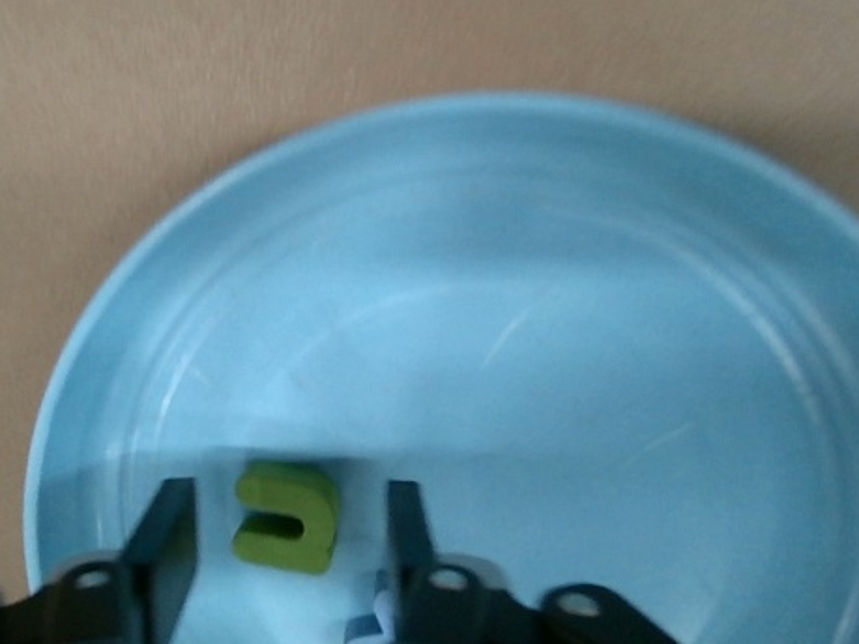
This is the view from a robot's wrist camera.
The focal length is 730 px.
Prompt: Operator question: how far should I jog the arm left/right and up/down to center on the blue plate at (x=637, y=356)?
Response: Just 77 mm right and 44 mm up.

